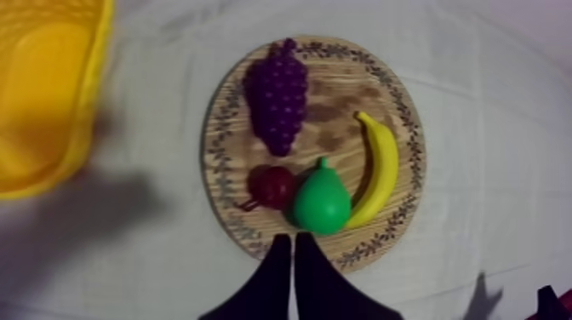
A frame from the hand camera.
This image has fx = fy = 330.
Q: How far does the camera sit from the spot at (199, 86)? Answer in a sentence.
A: The spot at (199, 86) has a depth from the camera of 39.9 cm.
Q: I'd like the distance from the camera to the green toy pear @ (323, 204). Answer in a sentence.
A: The camera is separated from the green toy pear @ (323, 204) by 37.3 cm.
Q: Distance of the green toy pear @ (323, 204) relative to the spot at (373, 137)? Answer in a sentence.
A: The real-world distance between the spot at (373, 137) and the green toy pear @ (323, 204) is approximately 12.8 cm.
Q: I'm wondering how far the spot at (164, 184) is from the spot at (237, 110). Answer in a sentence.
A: The spot at (237, 110) and the spot at (164, 184) are 12.6 cm apart.
